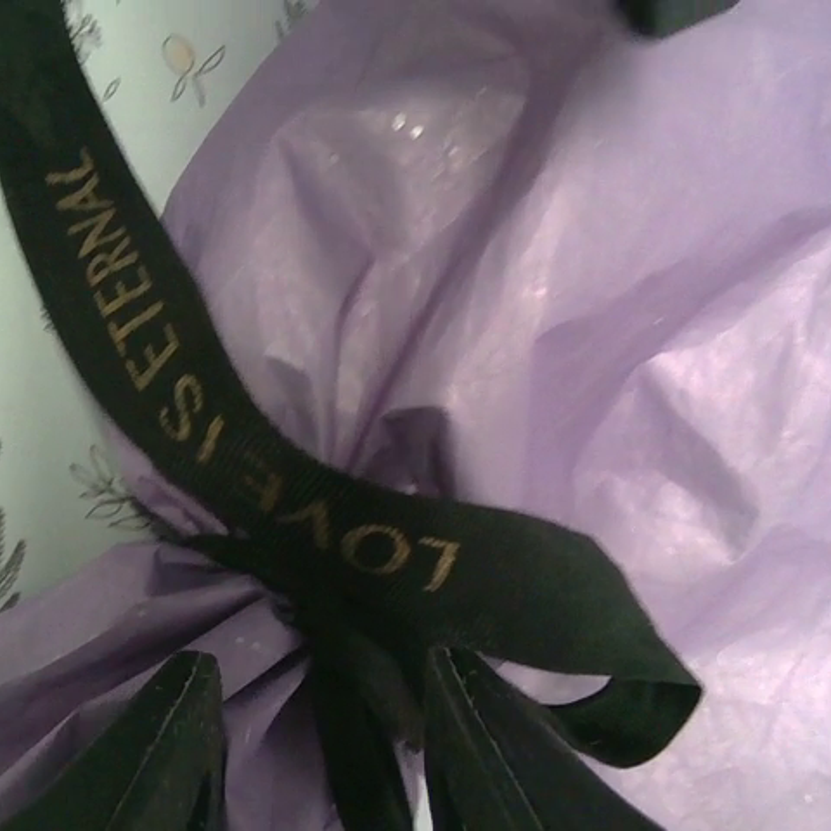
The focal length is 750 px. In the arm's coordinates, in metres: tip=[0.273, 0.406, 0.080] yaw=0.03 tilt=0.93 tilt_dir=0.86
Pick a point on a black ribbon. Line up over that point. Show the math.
Black ribbon: at (425, 580)
Going straight down, the gripper lands at: (158, 654)
Error right in the image ≈ 0.016 m
Error up in the image ≈ 0.014 m
Image right, in the arm's axes = (cos(yaw), sin(yaw)) = (cos(0.03), sin(0.03)) = (1.000, 0.030)
Image up, in the arm's axes = (-sin(yaw), cos(yaw)) = (-0.030, 1.000)
Move = error right · image right + error up · image up = 0.016 · (1.000, 0.030) + 0.014 · (-0.030, 1.000) = (0.016, 0.014) m
Goal = tip + move = (0.273, 0.406) + (0.016, 0.014) = (0.289, 0.420) m
Length of the move = √(0.016² + 0.014²) = 0.021 m
Already lined up (within 0.02 m)? 0.021 ≥ 0.02, so no
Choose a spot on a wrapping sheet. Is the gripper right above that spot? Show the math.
Wrapping sheet: at (587, 258)
Going straight down, the gripper lands at: (158, 654)
Error right in the image ≈ 0.036 m
Error up in the image ≈ 0.062 m
Image right, in the arm's axes = (cos(yaw), sin(yaw)) = (cos(0.03), sin(0.03)) = (1.000, 0.030)
Image up, in the arm's axes = (-sin(yaw), cos(yaw)) = (-0.030, 1.000)
Move = error right · image right + error up · image up = 0.036 · (1.000, 0.030) + 0.062 · (-0.030, 1.000) = (0.034, 0.063) m
Goal = tip + move = (0.273, 0.406) + (0.034, 0.063) = (0.307, 0.469) m
Length of the move = √(0.034² + 0.063²) = 0.072 m
Lined up (within 0.02 m)? 0.072 ≥ 0.02, so no
